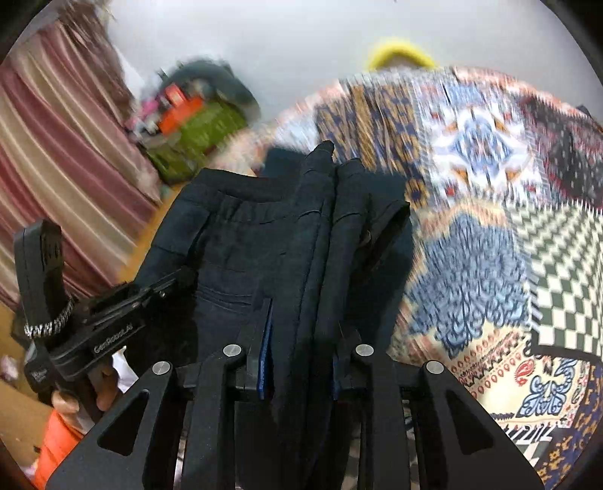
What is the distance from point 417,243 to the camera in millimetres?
197

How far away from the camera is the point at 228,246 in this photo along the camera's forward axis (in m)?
0.21

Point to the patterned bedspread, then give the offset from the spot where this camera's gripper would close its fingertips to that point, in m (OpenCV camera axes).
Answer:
(490,234), offset (0.156, -0.049, 0.009)

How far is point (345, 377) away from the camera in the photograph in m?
0.07

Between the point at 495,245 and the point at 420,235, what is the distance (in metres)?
0.08

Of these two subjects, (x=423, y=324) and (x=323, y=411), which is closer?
(x=323, y=411)

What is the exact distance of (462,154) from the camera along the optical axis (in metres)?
0.24

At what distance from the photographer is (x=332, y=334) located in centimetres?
8.9

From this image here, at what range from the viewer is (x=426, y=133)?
10.77 inches

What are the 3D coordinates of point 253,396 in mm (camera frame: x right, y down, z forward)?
(-14, 48, 64)

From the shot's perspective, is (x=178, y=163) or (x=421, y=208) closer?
(x=421, y=208)

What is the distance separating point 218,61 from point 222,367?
4.923ft

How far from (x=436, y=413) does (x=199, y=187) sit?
0.826 ft

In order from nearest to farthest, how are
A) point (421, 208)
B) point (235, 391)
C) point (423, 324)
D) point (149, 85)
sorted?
1. point (235, 391)
2. point (423, 324)
3. point (421, 208)
4. point (149, 85)

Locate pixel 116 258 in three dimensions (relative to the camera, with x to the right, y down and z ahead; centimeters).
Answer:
(-110.0, 5.3, 112.2)

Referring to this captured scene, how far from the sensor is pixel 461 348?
0.333 ft

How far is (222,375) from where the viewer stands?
0.212 feet

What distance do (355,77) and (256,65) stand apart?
0.97m
